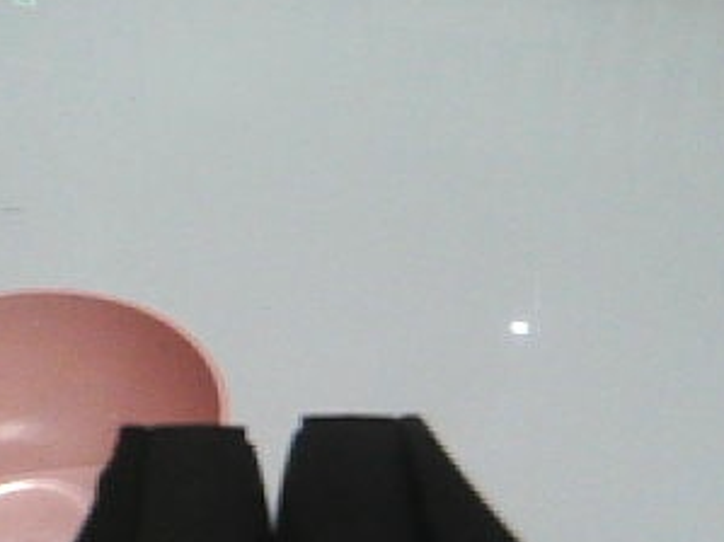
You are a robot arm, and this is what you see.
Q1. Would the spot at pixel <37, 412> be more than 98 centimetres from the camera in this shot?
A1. Nope.

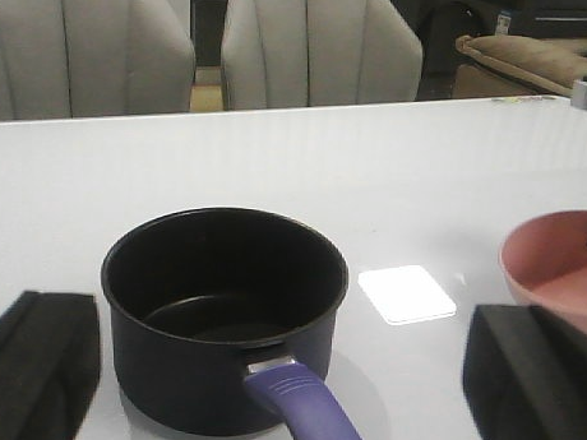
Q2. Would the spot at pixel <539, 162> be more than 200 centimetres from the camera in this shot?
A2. Nope.

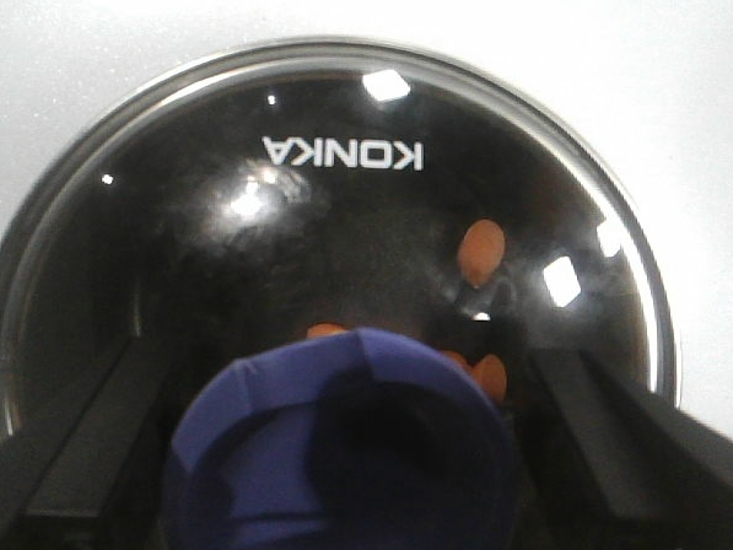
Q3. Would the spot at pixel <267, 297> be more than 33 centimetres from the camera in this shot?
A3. Nope.

